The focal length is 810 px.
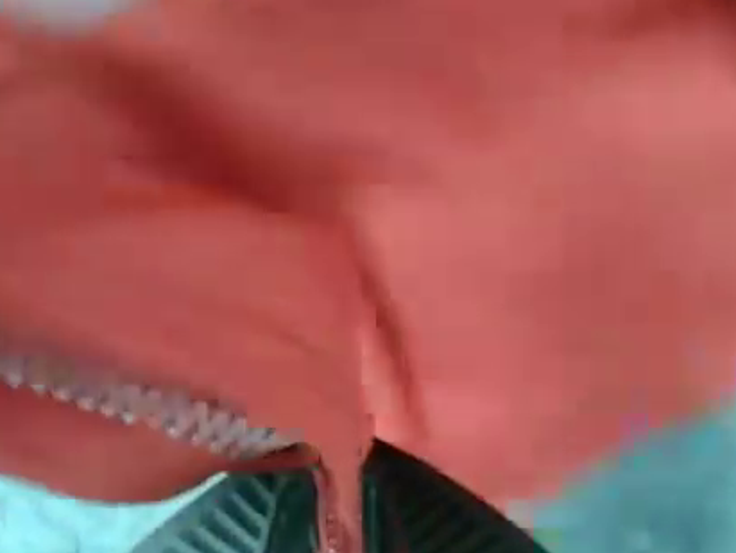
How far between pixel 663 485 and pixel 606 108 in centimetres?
10.2

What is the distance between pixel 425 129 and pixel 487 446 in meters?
0.077

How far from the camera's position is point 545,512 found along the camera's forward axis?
20.5 centimetres

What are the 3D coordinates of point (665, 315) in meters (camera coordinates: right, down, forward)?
(0.069, 0.009, 0.189)

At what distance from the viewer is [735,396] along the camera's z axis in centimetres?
20.1

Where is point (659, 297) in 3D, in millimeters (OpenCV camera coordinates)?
(67, 5, 187)

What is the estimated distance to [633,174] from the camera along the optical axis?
17.3 cm

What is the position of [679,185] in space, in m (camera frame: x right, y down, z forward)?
(0.067, -0.019, 0.175)

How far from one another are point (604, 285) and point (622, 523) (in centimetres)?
7.1

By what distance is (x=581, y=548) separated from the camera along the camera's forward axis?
0.695 ft

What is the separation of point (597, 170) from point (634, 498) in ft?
0.298

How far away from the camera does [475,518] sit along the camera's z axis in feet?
0.374

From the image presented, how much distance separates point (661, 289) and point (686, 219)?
0.017 meters

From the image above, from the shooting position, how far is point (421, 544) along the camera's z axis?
11.0 centimetres

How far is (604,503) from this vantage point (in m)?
0.209

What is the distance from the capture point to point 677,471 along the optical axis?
20.7cm

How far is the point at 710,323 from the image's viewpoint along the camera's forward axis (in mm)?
191
